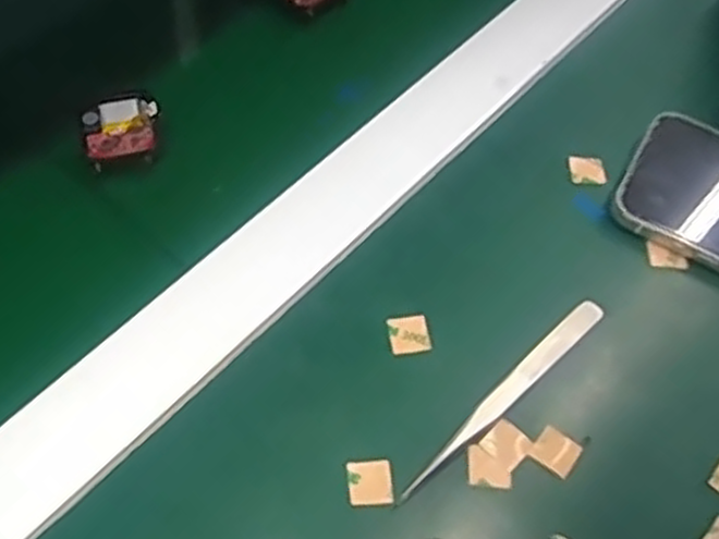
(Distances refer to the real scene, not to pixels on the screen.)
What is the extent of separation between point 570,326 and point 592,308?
13 millimetres

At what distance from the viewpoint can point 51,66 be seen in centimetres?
112.3

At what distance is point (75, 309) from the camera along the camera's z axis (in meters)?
1.204

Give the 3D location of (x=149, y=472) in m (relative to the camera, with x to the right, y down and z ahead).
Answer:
(-0.108, 0.103, 0.411)

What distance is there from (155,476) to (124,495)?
0.70 inches

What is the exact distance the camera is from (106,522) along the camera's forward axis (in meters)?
0.395

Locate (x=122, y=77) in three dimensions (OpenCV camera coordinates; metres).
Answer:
(-0.348, -0.280, 1.171)

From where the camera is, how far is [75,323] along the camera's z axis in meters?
1.197

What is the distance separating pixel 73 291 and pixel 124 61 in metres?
0.348

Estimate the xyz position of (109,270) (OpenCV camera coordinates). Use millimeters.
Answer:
(-390, 1, 1241)

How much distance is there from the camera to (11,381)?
112.5cm

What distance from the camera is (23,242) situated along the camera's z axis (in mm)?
1164

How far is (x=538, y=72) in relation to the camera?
1.382ft

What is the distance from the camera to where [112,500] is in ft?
1.314

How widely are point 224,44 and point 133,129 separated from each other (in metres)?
0.645

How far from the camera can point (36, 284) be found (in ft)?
3.824
